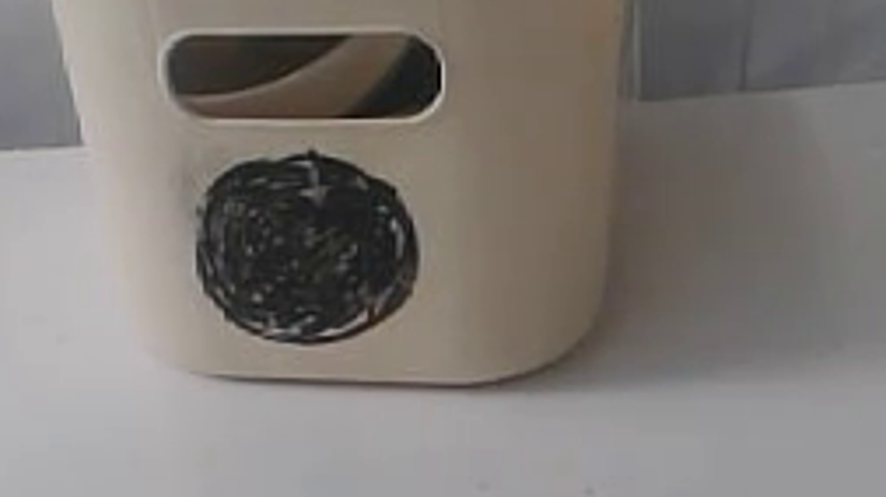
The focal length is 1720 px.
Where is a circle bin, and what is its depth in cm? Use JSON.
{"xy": [428, 246], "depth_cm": 49.2}
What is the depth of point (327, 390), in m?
0.534
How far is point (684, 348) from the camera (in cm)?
53.5
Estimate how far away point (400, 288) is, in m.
0.503
